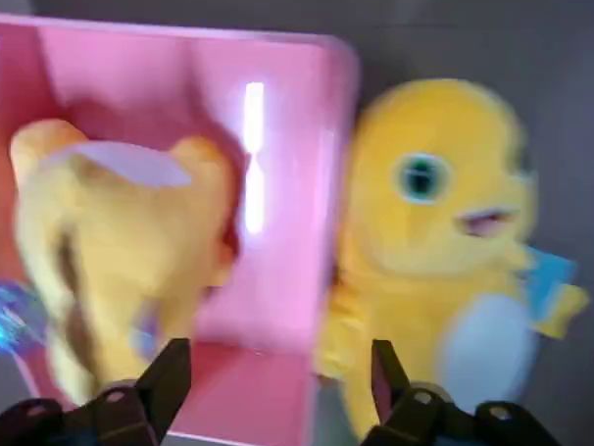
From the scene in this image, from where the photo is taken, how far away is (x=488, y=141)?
0.183 m

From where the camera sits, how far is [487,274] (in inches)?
8.39

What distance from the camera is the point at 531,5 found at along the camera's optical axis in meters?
0.221

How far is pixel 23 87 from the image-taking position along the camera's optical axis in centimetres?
25.5

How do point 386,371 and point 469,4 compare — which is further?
point 469,4

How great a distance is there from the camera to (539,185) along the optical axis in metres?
0.271

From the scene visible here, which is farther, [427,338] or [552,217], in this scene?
[552,217]

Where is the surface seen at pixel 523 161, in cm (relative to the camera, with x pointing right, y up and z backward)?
(16.0, 4.4, -26.4)

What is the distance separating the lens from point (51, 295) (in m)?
0.226

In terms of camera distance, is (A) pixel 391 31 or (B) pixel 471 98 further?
(A) pixel 391 31

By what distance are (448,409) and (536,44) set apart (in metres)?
0.232

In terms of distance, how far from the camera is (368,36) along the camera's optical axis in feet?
0.790

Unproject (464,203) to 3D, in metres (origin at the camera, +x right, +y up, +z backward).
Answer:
(0.085, 0.010, -0.192)

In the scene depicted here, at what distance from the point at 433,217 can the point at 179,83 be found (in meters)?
0.197

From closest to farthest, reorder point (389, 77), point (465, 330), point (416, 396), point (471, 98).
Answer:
point (416, 396) < point (471, 98) < point (465, 330) < point (389, 77)

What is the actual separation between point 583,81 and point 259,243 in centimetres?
25.6

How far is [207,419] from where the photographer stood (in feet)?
1.094

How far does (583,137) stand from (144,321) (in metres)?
0.309

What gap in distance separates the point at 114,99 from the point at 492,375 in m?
0.321

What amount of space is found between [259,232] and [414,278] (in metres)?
0.145

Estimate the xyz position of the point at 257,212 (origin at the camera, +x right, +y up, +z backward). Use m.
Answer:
(-0.033, 0.009, -0.314)

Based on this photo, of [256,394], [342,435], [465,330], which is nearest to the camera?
[465,330]

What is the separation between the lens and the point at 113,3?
0.251 metres
